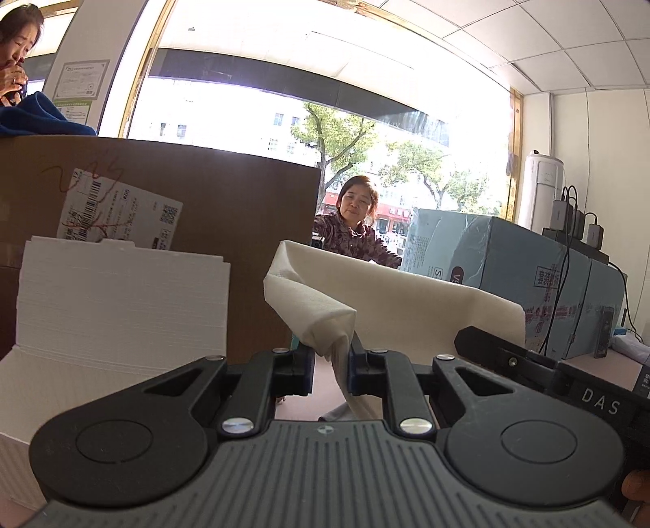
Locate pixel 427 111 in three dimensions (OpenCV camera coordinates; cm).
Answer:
(125.9, -191.3, 327.7)

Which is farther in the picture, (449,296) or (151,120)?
(151,120)

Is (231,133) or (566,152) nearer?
(566,152)

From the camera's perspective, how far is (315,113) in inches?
129.80

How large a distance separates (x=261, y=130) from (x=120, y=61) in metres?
2.232

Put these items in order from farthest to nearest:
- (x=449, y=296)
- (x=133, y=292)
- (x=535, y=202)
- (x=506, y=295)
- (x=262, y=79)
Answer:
(x=262, y=79)
(x=535, y=202)
(x=506, y=295)
(x=133, y=292)
(x=449, y=296)

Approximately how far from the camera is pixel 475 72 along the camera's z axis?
2282mm

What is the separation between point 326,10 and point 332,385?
2.774 metres

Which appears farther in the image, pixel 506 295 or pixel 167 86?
pixel 167 86

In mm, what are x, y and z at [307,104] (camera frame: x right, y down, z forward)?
(-218, -1912, 3250)

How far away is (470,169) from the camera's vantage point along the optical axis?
2942 millimetres

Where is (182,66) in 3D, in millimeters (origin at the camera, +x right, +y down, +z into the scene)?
(-1635, -2270, 2639)

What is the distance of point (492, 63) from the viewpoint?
2.023 m

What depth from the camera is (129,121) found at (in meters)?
1.463

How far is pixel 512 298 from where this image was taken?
40.6 centimetres

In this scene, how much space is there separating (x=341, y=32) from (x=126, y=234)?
116.82 inches

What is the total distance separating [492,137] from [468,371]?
133.64 inches

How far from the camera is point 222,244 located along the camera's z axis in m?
0.286

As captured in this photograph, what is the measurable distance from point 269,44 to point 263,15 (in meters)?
0.597

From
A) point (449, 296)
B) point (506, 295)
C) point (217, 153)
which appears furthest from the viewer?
point (506, 295)

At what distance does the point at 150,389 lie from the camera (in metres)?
0.071

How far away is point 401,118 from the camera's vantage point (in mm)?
3457

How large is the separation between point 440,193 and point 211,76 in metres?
2.971
